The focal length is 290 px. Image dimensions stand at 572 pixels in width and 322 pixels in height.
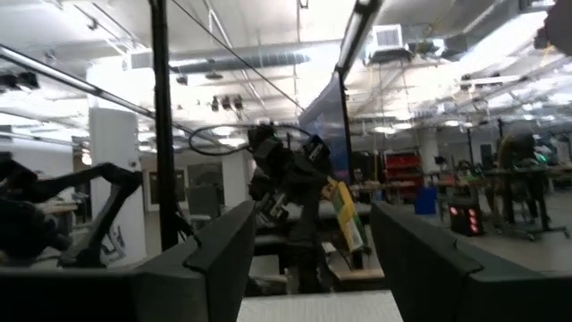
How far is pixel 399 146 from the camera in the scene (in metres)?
5.238

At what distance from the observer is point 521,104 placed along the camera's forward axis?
497.3cm

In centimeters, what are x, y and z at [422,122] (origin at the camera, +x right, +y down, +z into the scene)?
(245.7, -72.9, 522.7)

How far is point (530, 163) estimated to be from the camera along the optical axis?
4202 millimetres

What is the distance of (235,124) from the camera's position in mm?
4874

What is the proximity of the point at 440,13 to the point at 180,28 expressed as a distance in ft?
10.007

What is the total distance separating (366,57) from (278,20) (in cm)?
117.6

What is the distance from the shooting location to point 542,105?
4.915 m

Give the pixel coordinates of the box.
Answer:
[344, 215]

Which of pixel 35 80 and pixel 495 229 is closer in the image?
pixel 35 80

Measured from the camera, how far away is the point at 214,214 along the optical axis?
12.456 ft

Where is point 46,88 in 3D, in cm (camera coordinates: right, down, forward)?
(-341.8, -106.0, 411.0)

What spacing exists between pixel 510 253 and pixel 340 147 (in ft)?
12.239

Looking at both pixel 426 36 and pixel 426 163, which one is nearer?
pixel 426 36

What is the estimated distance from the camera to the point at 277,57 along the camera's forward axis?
3.476 meters

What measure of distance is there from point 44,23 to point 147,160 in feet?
7.165

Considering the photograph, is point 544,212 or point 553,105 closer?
point 544,212

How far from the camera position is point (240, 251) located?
85 millimetres
